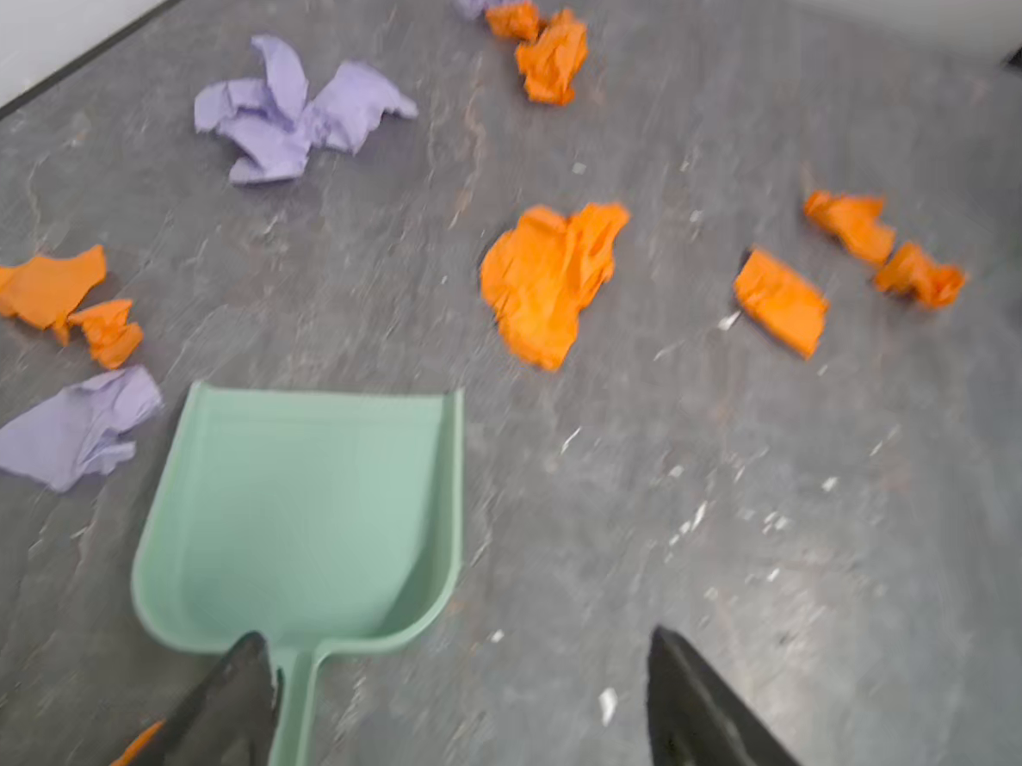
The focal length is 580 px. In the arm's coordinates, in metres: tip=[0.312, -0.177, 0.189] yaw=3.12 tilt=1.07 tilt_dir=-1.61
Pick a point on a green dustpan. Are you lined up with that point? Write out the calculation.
Green dustpan: at (308, 509)
Spot straight below the gripper: (442, 722)
Error right in the image ≈ -0.068 m
Error up in the image ≈ 0.085 m
Image right, in the arm's axes = (cos(yaw), sin(yaw)) = (cos(3.12), sin(3.12)) = (-1.000, 0.022)
Image up, in the arm's axes = (-sin(yaw), cos(yaw)) = (-0.022, -1.000)
Move = error right · image right + error up · image up = -0.068 · (-1.000, 0.022) + 0.085 · (-0.022, -1.000) = (0.066, -0.086) m
New position = tip + move = (0.312, -0.177) + (0.066, -0.086) = (0.378, -0.263) m
Length of the move = √(0.066² + (-0.086)²) = 0.108 m
Lined up (within 0.02 m)? 0.108 ≥ 0.02, so no
